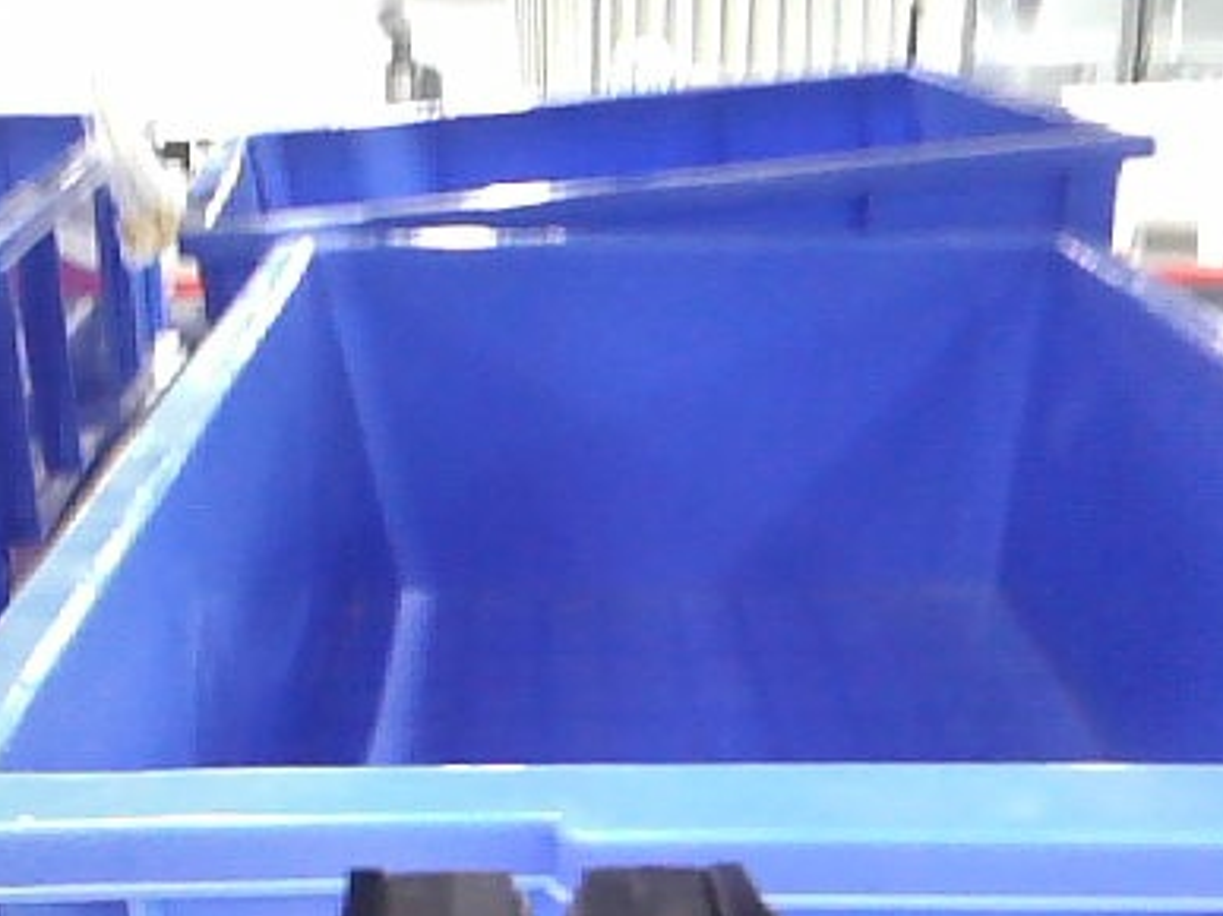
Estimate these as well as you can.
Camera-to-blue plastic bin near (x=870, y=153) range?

about 103.0 cm

